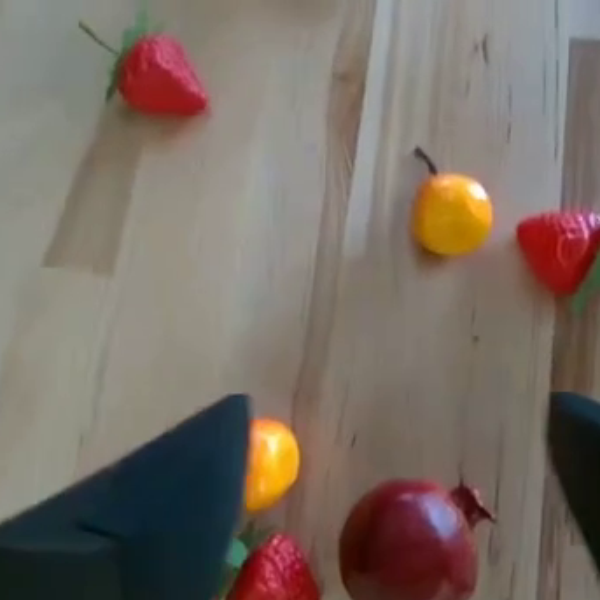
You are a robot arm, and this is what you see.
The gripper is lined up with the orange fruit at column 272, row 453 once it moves 0.040 m to the left and 0.061 m down.
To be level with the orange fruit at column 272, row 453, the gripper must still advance 0.074 m.
